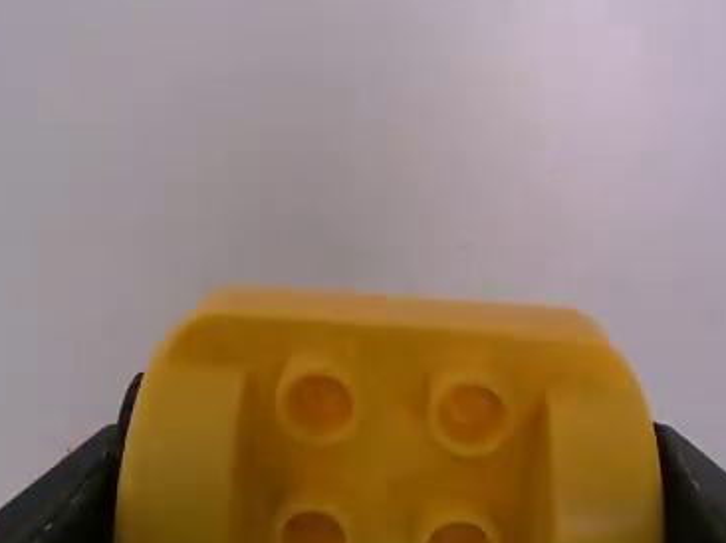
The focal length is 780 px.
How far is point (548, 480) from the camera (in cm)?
7.8
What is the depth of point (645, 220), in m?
0.230
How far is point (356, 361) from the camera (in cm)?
8.2
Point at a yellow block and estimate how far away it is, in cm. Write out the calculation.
Position in the image: (365, 478)
Edge pixels: (121, 473), (657, 473)
Apparent size = 657 − 121 = 536 px
True size ≈ 5.5 cm
Depth = focal length × true size ÷ apparent size = 780 × 5.5 ÷ 536 = 8.0 cm
